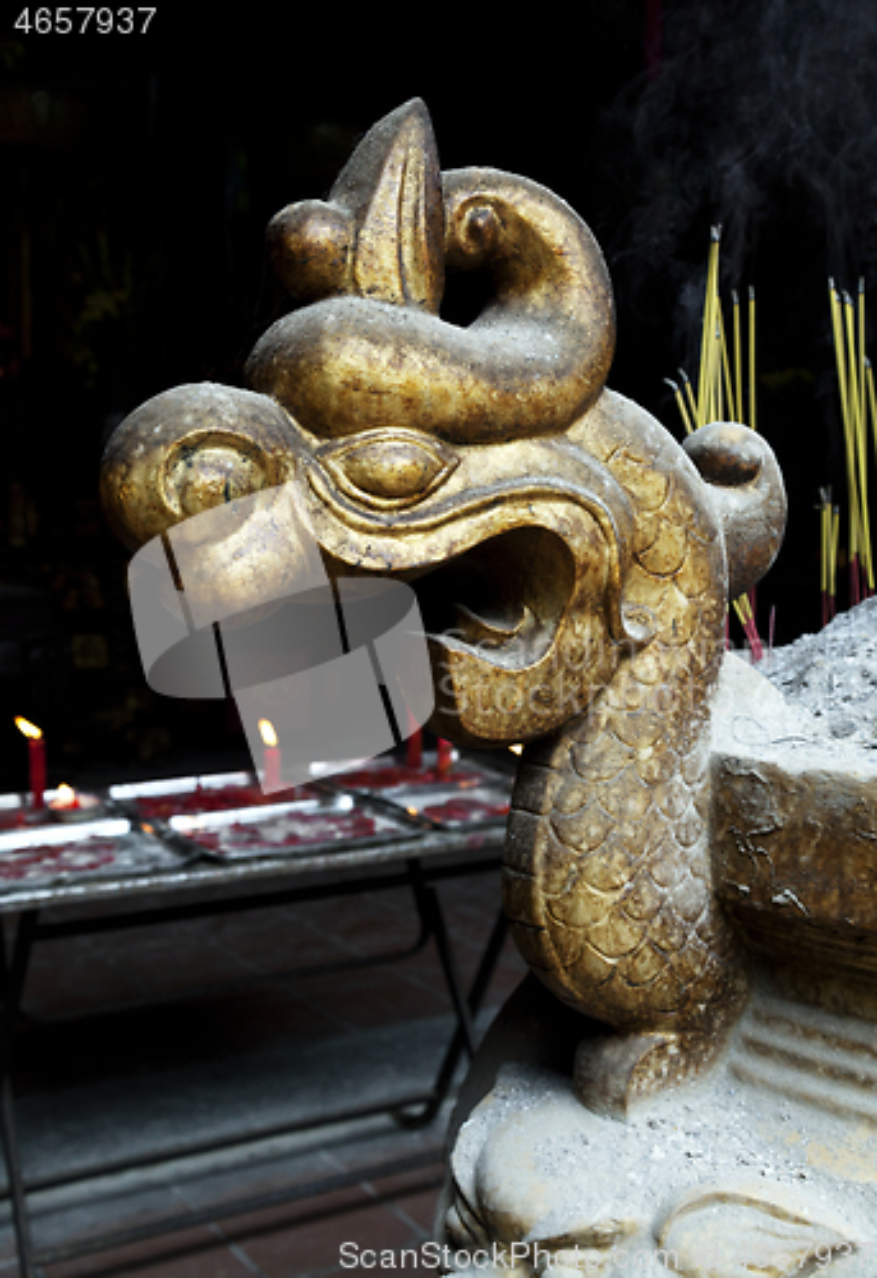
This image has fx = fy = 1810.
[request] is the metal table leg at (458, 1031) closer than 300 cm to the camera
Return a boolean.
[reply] True
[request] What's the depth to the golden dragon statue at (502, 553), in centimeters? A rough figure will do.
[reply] 90 cm
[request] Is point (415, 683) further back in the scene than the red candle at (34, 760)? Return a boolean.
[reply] False
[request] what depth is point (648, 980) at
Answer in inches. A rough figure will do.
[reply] 36 in
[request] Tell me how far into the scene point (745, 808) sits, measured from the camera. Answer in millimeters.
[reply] 908 mm
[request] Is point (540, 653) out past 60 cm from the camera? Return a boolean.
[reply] True
